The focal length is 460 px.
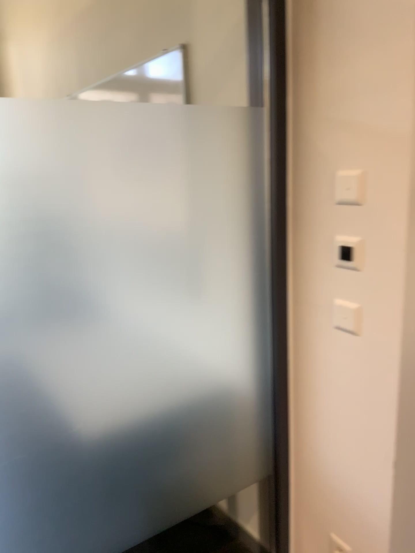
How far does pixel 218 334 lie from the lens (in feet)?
4.65

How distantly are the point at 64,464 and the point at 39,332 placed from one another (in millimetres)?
367

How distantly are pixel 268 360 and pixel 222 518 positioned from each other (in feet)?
3.14

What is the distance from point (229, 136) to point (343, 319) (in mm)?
631

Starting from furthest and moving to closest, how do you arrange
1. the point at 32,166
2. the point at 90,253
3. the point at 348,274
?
the point at 348,274
the point at 90,253
the point at 32,166

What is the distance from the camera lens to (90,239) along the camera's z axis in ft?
3.74

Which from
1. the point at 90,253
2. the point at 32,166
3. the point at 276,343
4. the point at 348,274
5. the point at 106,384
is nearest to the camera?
the point at 32,166

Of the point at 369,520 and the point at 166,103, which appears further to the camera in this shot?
the point at 369,520

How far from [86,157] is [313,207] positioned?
672 mm

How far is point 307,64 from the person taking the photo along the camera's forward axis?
4.34 ft

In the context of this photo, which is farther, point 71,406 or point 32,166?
point 71,406

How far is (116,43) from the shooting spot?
91.7 inches

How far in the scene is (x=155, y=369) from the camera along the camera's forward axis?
1.30 metres

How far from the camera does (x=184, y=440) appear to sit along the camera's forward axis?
140cm

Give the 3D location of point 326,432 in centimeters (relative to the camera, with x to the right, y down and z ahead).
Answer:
(38, 52, 149)

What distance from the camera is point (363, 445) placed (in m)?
1.35

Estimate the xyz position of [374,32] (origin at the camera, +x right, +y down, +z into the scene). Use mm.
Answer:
(404, -575, 1119)

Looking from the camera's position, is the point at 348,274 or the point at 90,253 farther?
the point at 348,274

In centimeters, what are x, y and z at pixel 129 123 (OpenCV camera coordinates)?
(-19, -36, 115)

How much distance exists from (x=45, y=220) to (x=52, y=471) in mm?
635

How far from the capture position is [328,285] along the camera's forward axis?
54.3 inches

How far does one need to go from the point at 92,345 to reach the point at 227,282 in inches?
17.3

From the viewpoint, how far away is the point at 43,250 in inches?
42.6
